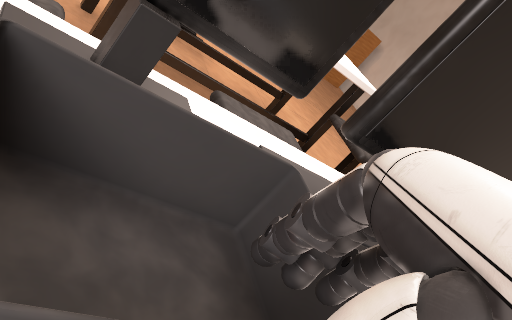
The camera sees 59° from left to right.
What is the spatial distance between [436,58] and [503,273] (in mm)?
578

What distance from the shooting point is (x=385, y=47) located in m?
6.874

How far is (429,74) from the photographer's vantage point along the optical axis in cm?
62.2

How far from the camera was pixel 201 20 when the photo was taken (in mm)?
524

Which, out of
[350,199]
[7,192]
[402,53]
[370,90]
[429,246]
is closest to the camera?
[429,246]

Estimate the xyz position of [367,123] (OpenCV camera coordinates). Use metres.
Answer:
(0.161, -0.053, 0.654)

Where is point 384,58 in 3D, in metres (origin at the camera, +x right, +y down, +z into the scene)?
(1.930, -1.525, 6.808)

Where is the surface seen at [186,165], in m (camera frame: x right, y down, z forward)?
(-0.065, 0.005, 0.422)

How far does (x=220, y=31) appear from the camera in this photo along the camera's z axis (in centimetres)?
54.0

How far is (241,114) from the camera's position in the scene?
165.2 cm

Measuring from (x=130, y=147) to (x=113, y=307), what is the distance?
0.135 m

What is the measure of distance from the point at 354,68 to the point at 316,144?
1.056 meters

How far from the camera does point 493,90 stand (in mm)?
679

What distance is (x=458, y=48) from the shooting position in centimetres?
60.6

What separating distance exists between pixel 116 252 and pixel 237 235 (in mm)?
164

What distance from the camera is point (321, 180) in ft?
2.575

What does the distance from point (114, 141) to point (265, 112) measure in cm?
248.2

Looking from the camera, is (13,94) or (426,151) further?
(13,94)

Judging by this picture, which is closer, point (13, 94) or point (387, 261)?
point (387, 261)

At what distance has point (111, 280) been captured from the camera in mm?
336

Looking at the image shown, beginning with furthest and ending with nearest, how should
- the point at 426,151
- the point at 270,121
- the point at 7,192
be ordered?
the point at 270,121, the point at 7,192, the point at 426,151

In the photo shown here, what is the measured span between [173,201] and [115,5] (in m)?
1.952

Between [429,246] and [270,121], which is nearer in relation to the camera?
[429,246]
